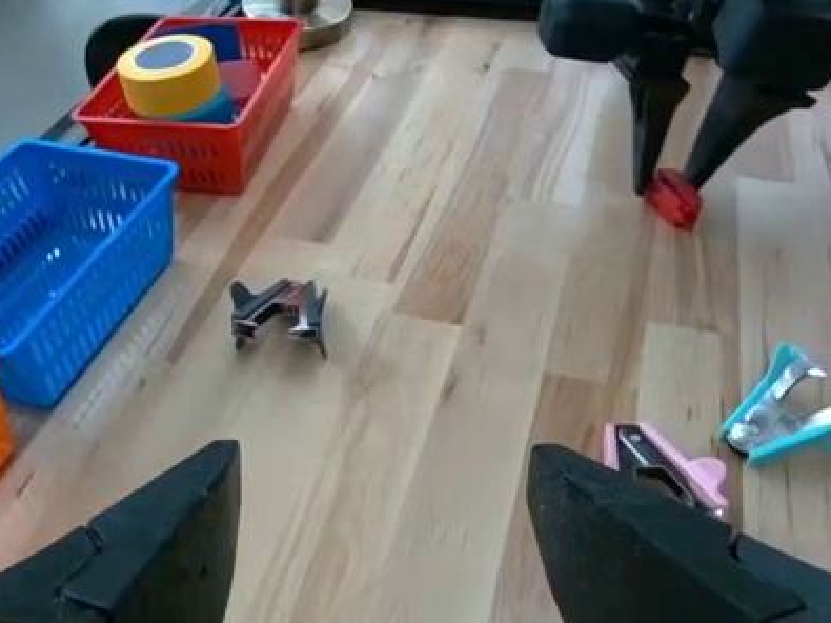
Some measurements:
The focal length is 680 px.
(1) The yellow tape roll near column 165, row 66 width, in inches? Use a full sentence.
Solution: The width of the yellow tape roll near column 165, row 66 is 2.3 inches.
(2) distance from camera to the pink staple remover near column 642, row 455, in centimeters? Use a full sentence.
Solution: The camera is separated from the pink staple remover near column 642, row 455 by 28.1 centimeters.
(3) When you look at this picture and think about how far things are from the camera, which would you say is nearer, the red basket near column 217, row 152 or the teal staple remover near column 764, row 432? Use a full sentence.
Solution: Comparing the red basket near column 217, row 152 with the teal staple remover near column 764, row 432, the nearer to the camera is the teal staple remover.
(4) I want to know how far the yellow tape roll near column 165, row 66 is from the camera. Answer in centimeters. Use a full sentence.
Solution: Looking through the camera, the yellow tape roll near column 165, row 66 is about 41.4 centimeters away.
